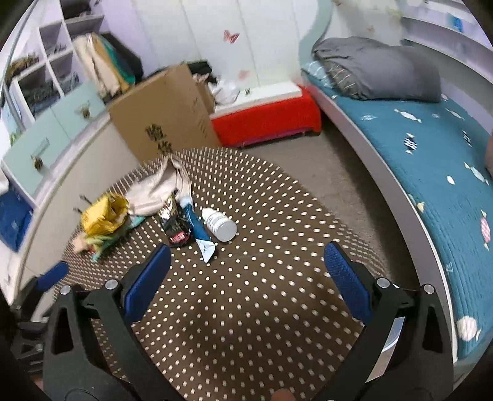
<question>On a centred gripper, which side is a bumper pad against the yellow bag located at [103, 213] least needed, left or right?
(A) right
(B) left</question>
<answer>A</answer>
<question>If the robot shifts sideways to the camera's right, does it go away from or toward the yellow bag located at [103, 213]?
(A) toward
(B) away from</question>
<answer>B</answer>
